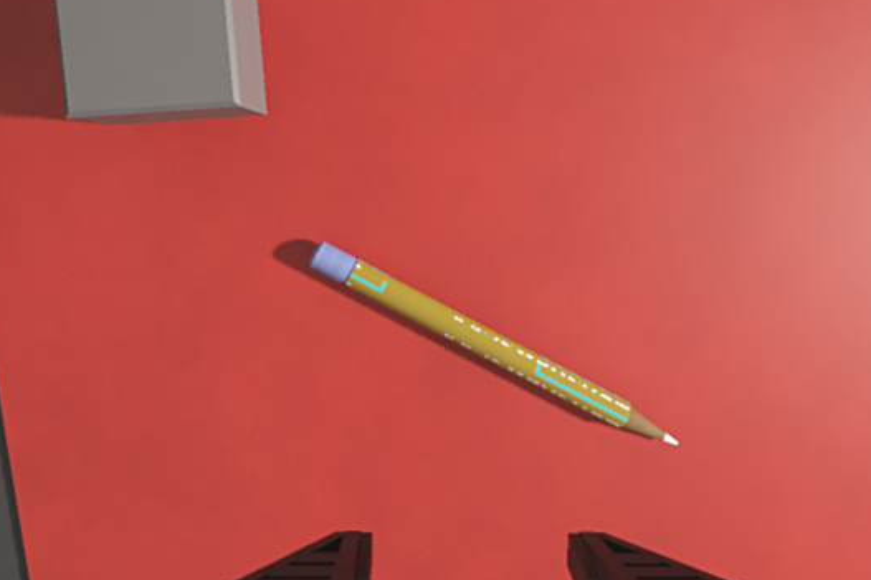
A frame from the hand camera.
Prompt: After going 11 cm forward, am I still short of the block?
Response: Nope

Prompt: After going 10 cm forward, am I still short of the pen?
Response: Nope

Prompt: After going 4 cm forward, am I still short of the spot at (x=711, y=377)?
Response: Yep

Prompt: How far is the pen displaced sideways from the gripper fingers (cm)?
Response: Maybe 1.0 cm right.

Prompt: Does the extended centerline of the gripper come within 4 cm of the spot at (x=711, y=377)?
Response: Nope

